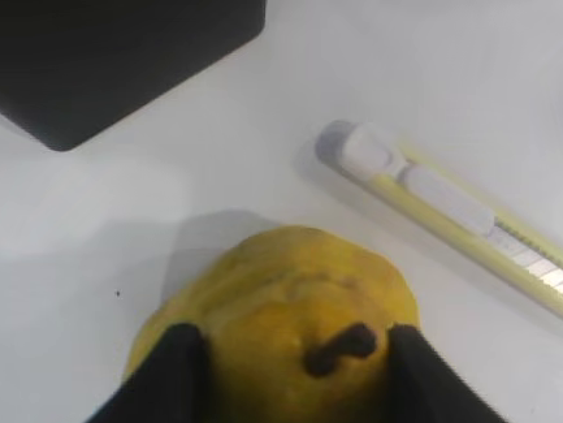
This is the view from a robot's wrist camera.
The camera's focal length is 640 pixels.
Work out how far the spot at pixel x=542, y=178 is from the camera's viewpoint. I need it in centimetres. roughly 20.3 centimetres
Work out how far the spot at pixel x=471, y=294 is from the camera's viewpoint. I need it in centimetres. roughly 19.5 centimetres
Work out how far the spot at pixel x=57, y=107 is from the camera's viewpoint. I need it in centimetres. roughly 15.4 centimetres
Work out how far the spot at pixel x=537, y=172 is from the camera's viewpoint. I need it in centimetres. roughly 20.3 centimetres
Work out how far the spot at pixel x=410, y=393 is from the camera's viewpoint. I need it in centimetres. roughly 9.7 centimetres
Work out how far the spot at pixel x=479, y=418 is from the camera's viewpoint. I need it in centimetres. roughly 8.7 centimetres
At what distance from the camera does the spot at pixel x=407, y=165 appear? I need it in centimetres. roughly 18.8 centimetres
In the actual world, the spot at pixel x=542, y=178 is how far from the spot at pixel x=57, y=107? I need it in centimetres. roughly 14.5 centimetres
